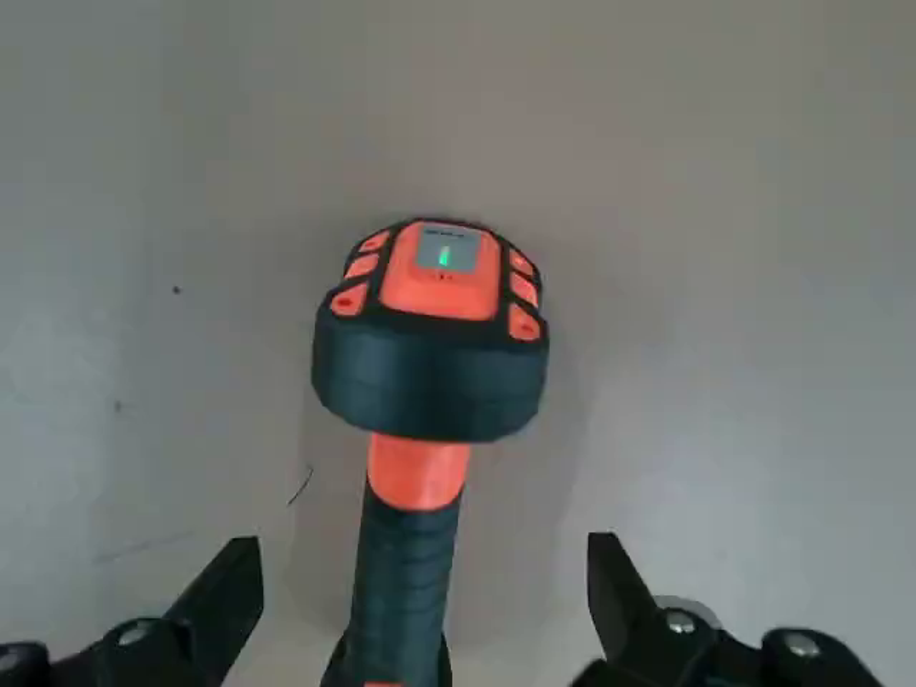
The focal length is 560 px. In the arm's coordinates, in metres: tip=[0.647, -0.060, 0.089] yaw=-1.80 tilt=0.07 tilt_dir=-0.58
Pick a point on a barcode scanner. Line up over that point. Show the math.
Barcode scanner: at (430, 328)
Where the gripper would land: (430, 528)
Offset right in the picture ~ 0.000 m
Offset up in the picture ~ 0.060 m
Picture right, in the arm's axes = (cos(yaw), sin(yaw)) = (cos(-1.80), sin(-1.80)) = (-0.227, -0.974)
Picture up, in the arm's axes = (-sin(yaw), cos(yaw)) = (0.974, -0.227)
Move = offset right * picture right + offset up * picture up = 0.000 * (-0.227, -0.974) + 0.060 * (0.974, -0.227) = (0.058, -0.014) m
Goal = tip + move = (0.647, -0.060) + (0.058, -0.014) = (0.705, -0.074) m
Length of the move = sqrt(0.058**2 + (-0.014)**2) = 0.060 m
Lined up already (within 0.02 m)? 0.060 >= 0.02, so no
